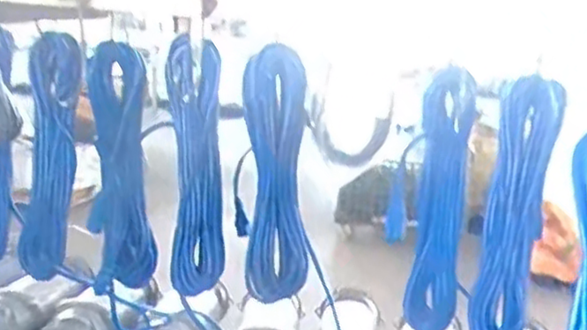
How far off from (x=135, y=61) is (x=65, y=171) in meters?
0.189

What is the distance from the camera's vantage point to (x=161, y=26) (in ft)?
2.961

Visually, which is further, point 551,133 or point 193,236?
point 193,236

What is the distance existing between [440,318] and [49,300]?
73.6cm

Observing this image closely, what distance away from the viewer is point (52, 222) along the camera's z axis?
958 mm

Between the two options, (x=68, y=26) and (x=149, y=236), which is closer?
(x=68, y=26)

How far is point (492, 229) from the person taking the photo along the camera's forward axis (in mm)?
861

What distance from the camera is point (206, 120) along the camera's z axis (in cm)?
93.4

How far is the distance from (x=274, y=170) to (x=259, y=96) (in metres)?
0.117

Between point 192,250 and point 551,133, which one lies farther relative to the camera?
point 192,250

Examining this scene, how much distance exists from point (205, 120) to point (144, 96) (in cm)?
9.7

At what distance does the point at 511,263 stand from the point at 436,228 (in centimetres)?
10.2

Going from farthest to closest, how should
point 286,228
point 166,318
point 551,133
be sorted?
point 166,318 → point 286,228 → point 551,133

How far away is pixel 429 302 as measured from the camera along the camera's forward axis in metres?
0.926

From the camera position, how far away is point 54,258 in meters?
0.992

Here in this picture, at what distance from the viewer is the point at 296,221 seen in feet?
3.074

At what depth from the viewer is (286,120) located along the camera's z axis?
0.930 metres

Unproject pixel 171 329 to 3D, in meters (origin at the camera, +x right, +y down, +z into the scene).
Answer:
(-0.206, 0.277, 1.160)

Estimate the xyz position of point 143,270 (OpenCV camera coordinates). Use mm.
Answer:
(-218, 153, 998)

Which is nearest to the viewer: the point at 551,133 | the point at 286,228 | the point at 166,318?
the point at 551,133

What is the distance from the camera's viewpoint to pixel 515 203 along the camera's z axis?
86.1 centimetres

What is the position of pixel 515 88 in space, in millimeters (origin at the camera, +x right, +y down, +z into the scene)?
(268, -92, 836)

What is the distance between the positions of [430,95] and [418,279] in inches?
9.67
